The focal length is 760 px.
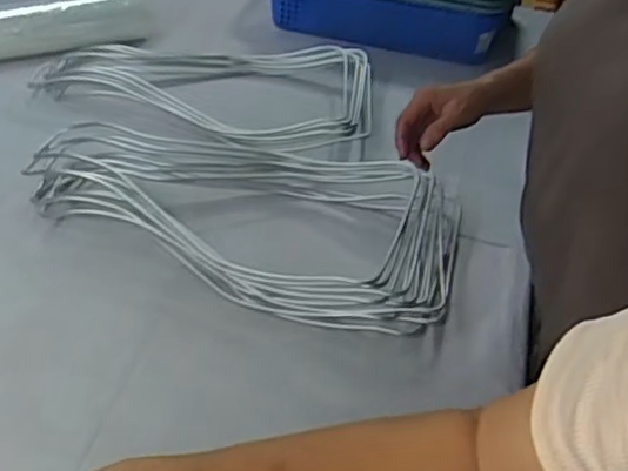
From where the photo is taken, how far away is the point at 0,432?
0.760 metres

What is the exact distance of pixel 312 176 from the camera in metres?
1.085

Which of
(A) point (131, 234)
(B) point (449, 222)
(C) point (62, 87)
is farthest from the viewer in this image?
(C) point (62, 87)

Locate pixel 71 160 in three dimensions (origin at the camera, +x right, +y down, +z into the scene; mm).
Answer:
(-324, -100, 997)

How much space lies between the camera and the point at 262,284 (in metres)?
0.903

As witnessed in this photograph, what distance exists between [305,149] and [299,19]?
46.0 cm

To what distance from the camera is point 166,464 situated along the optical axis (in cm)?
32.4

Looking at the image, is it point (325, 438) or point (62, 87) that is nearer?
point (325, 438)

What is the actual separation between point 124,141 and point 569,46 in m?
0.587

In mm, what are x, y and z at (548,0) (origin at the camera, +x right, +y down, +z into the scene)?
(542, -545, 1781)

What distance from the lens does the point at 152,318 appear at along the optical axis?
2.929 ft

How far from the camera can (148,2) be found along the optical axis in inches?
55.38

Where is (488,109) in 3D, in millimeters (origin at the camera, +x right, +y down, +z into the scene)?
(208, -151, 920)

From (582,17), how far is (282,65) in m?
0.659

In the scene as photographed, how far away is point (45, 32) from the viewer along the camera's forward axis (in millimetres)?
1314

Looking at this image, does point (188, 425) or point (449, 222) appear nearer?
point (188, 425)

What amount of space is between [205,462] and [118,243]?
652 millimetres

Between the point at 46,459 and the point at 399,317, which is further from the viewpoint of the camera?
the point at 399,317

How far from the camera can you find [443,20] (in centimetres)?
144.8

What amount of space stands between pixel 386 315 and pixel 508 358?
0.519 ft

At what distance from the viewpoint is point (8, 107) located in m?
1.178

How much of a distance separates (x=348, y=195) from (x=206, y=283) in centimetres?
27.1

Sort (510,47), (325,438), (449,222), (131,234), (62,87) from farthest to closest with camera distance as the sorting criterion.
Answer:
(510,47), (62,87), (449,222), (131,234), (325,438)
